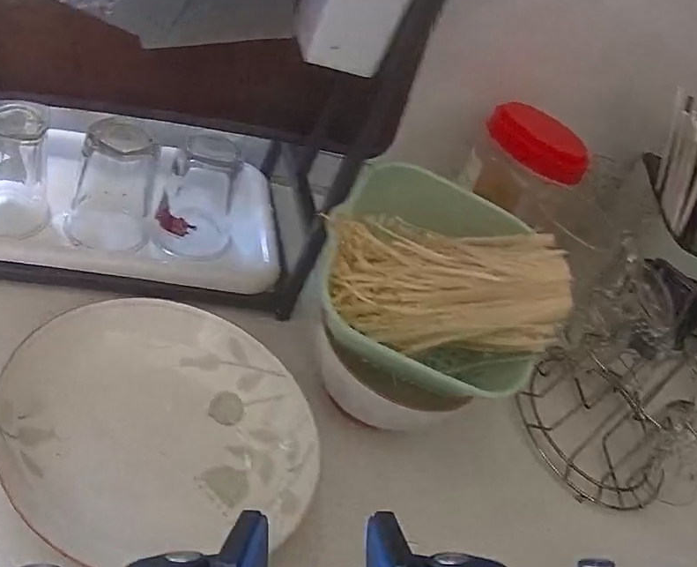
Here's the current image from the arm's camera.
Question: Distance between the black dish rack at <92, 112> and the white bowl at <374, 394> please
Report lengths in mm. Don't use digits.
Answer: two hundred sixty-six millimetres

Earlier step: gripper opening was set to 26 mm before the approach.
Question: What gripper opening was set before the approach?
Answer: The gripper opening was set to 26 mm.

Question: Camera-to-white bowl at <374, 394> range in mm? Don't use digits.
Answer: three hundred seventy-three millimetres

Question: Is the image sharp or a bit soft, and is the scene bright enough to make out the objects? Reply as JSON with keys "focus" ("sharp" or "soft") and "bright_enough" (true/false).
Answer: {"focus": "soft", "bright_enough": true}

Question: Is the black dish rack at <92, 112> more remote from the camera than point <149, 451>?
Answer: yes

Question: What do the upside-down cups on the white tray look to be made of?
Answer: They look to be made of clear glass.

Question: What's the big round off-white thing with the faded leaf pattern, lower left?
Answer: It's a plate.

